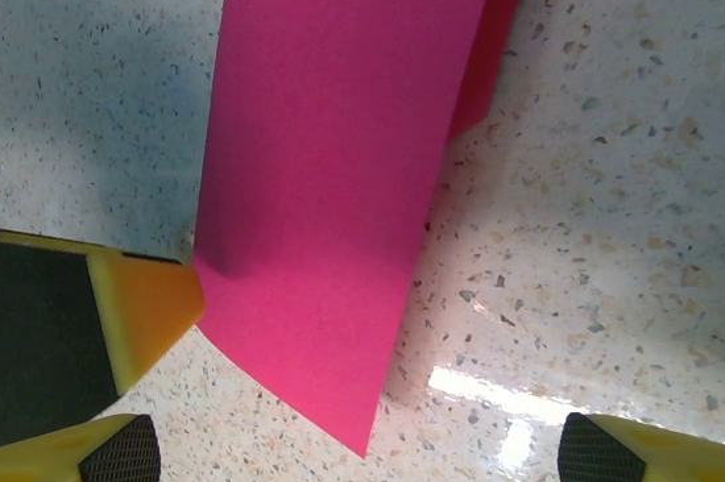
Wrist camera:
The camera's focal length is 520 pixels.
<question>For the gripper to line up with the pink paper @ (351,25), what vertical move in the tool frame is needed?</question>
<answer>up: 65 millimetres</answer>
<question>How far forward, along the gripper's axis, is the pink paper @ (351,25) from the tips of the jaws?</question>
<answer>80 millimetres</answer>
